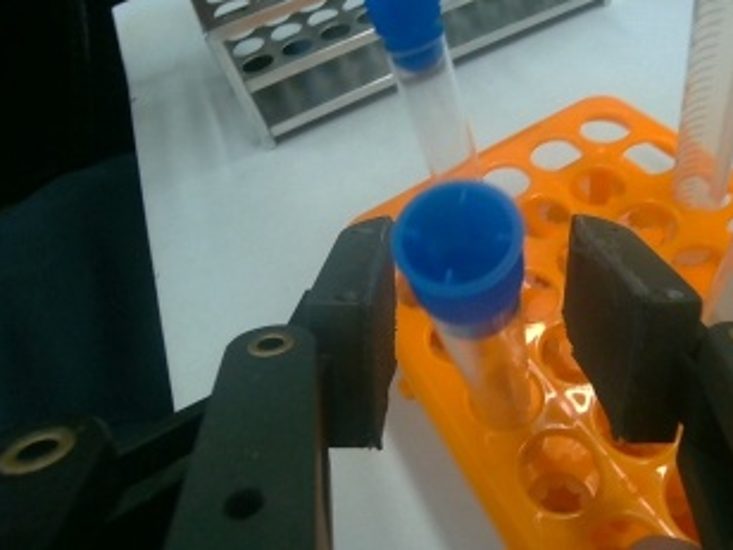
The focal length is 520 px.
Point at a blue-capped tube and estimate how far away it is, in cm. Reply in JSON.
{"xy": [412, 32], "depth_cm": 11.0}
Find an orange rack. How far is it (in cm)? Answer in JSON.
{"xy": [577, 489], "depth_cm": 11.8}
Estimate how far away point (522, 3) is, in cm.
32.1
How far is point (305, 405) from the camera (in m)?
0.060
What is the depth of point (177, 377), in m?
0.215
